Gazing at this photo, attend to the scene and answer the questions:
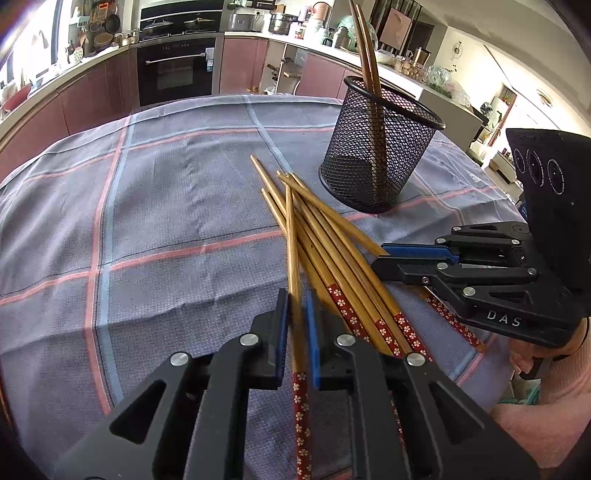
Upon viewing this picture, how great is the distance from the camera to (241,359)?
0.069 meters

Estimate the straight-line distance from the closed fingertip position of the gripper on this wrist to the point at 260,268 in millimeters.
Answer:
29

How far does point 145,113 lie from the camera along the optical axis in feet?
0.726

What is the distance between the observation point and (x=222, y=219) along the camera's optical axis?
0.154 meters

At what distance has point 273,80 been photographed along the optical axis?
1.570 meters

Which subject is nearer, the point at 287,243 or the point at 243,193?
the point at 287,243

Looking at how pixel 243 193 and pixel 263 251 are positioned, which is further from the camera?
pixel 243 193

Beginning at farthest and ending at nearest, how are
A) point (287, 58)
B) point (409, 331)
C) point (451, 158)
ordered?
1. point (287, 58)
2. point (451, 158)
3. point (409, 331)

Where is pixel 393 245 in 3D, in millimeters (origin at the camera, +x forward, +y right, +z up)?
(154, 70, -5)

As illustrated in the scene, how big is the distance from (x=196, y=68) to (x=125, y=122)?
6.925 feet

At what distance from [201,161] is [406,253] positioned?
0.188 meters

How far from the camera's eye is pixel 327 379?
6.6cm

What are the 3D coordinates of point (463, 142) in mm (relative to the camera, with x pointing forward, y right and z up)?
(819, 817, 473)

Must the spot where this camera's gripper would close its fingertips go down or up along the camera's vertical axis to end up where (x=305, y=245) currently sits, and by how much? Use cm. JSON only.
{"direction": "up", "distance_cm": 3.0}

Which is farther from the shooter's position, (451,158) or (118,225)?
(451,158)

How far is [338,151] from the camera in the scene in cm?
17.6

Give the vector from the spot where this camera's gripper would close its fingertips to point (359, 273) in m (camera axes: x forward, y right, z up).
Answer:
(0.015, 0.042, 0.012)

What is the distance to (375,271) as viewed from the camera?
0.150 metres

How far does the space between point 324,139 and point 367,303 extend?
206 millimetres

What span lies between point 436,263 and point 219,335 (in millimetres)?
134

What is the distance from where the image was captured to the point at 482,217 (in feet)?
0.786

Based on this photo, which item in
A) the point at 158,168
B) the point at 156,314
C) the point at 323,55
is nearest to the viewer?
the point at 156,314

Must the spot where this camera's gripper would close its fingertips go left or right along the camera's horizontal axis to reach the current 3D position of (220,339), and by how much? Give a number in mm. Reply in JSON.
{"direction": "left", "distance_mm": 40}

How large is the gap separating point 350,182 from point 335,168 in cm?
1.9

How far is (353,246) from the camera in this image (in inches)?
6.25

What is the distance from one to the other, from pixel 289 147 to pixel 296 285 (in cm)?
16.1

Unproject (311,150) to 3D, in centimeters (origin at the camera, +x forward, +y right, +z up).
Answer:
(23.7, 1.5, 9.7)
